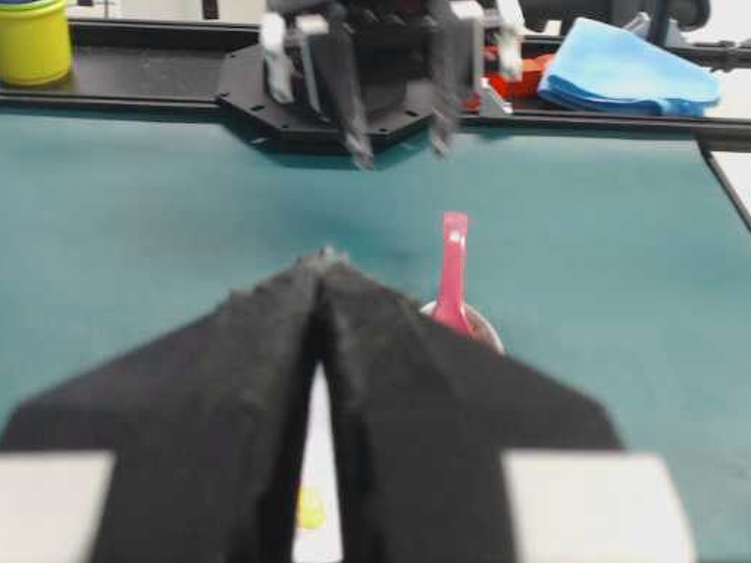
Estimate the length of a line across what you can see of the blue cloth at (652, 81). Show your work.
Real span ≈ 15.4 cm
Edges: (553, 57), (719, 98)
Span in the image = sqrt((719 - 553)^2 + (98 - 57)^2) = 171 px
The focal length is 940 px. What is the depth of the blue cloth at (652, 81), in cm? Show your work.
Depth = focal length * real span / span in the image = 940 * 15.4 / 171 = 84.7 cm
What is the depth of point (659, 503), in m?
0.06
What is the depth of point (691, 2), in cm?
187.6
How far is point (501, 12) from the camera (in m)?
0.56
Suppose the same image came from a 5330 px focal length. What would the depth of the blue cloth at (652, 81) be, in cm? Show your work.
Depth = focal length * real span / span in the image = 5330 * 15.4 / 171 = 480.0 cm
